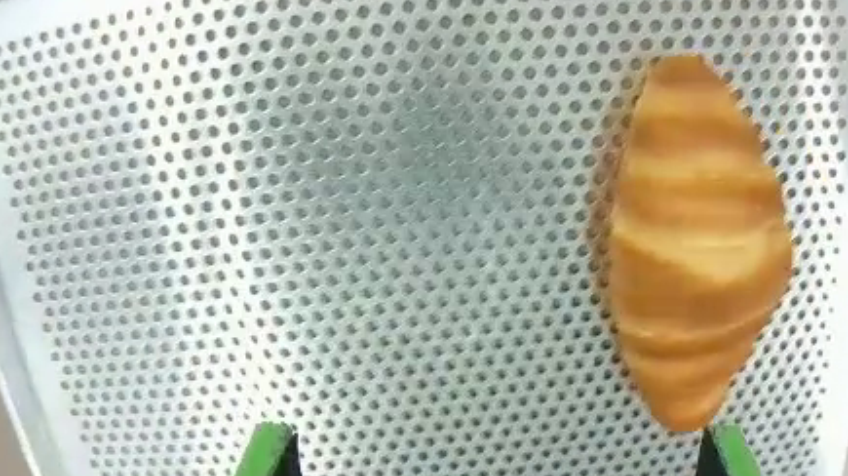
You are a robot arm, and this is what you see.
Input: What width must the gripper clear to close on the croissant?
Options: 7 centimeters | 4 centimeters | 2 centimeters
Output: 7 centimeters
